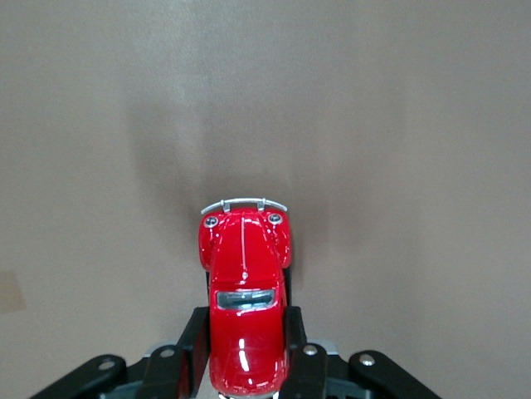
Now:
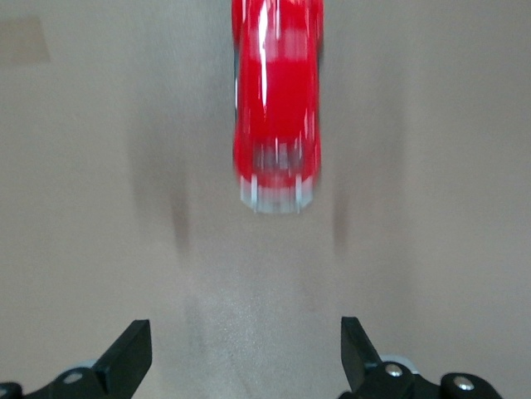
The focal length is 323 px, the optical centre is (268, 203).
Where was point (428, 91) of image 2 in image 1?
[394, 329]
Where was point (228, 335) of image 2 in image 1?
out of view
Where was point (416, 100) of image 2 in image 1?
[383, 337]
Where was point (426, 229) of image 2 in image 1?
out of view
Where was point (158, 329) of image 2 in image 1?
out of view
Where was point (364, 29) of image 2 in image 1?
[332, 278]
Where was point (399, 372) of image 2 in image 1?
on the gripper
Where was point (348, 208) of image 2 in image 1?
out of view
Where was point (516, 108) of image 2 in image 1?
[478, 340]
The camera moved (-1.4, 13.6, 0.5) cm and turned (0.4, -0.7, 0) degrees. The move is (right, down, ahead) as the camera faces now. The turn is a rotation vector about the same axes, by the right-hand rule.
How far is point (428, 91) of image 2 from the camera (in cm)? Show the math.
Same point in image 1: (394, 329)
Lens distortion: small
Corrected for the turn = (394, 329) rotated by (-0.4, 0.7, 0) degrees = (399, 332)
Shift in y = 332 − 91 = 241 px
Pixels from centre = 332 − 203 = 129 px
Depth = (focal length × move down − pixels from centre × move ahead) / shift = (323 × 13.6 − 129 × 0.5) / 241 = (4392.8 − 64.5) / 241 = 4328.3 / 241 = 18.0 cm
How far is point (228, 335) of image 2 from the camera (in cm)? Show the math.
Same point in image 1: out of view, so can't triangulate
Estimated depth ≈ 19.6 cm
